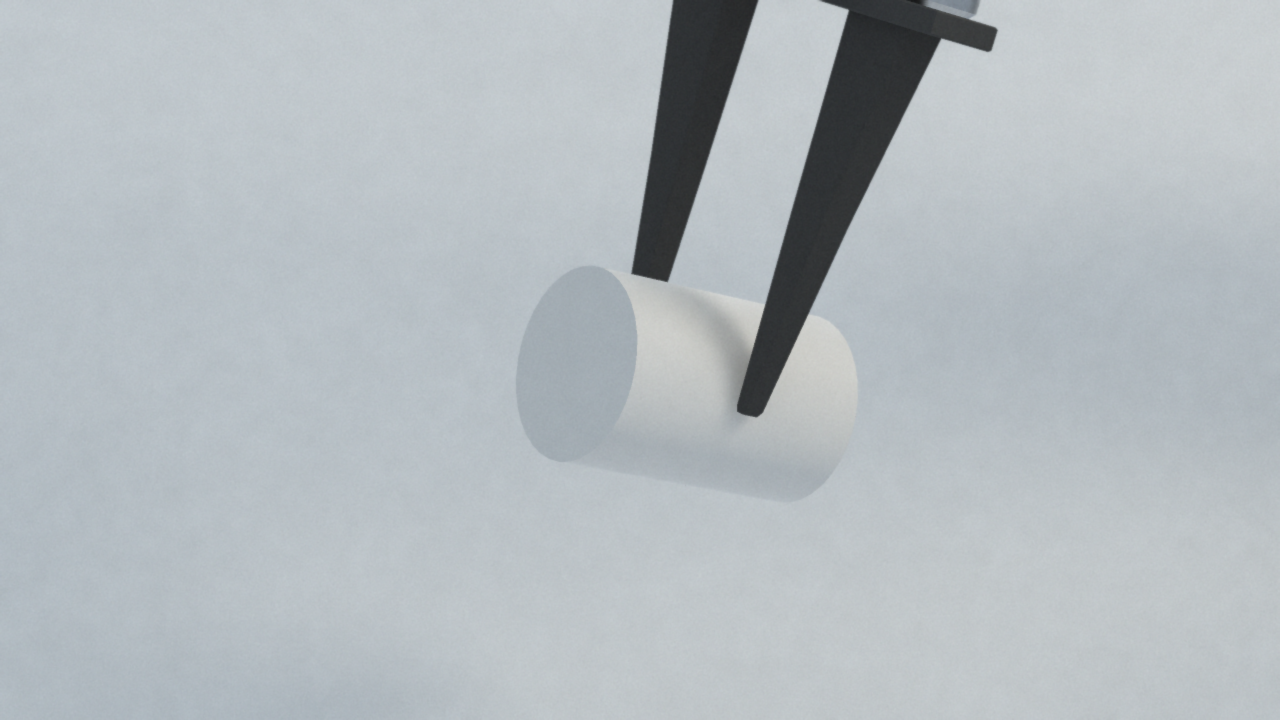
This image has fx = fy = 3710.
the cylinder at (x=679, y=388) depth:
87.3 cm
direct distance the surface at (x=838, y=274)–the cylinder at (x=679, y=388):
26.2 cm
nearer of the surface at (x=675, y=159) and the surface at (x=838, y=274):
the surface at (x=675, y=159)
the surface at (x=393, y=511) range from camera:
103.5 cm
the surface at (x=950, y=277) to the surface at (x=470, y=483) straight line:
17.4 cm
